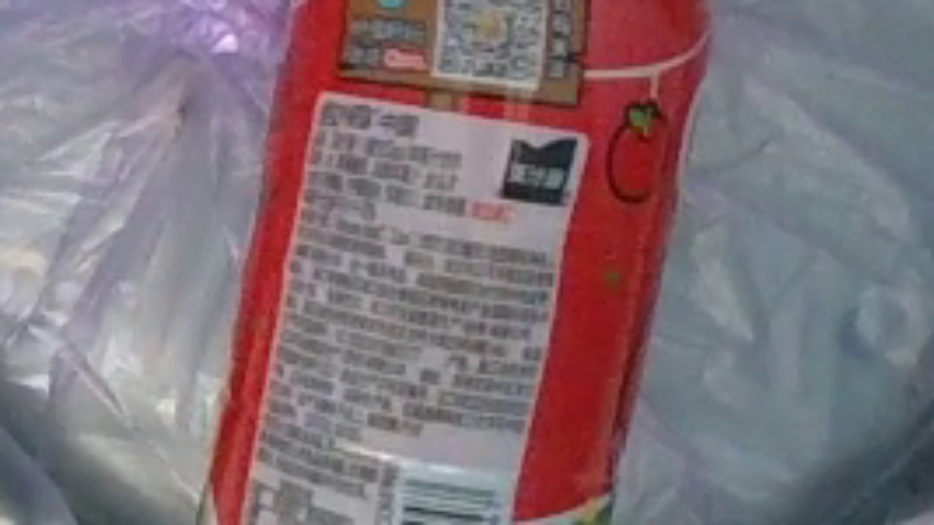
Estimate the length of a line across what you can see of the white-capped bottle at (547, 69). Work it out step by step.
Actual size ≈ 5.4 cm
Opposite edges: (290, 21), (692, 97)
Apparent size = √((692 − 290)² + (97 − 21)²) = 409 px
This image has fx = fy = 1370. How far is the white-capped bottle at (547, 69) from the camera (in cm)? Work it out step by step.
Distance from the camera = focal length × actual size ÷ apparent size = 1370 × 5.4 ÷ 409 = 18.1 cm
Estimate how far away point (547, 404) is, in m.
0.175
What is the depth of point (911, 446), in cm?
24.4
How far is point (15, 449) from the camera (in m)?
0.247
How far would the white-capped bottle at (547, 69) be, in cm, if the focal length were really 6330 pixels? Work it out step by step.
Distance from the camera = focal length × actual size ÷ apparent size = 6330 × 5.4 ÷ 409 = 83.6 cm
